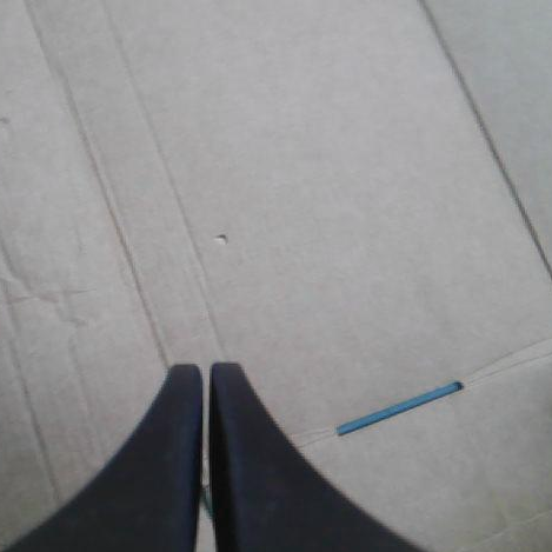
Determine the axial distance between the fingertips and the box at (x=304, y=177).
I'd say 16.2cm.
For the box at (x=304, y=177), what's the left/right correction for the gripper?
Around 4.6cm to the right.
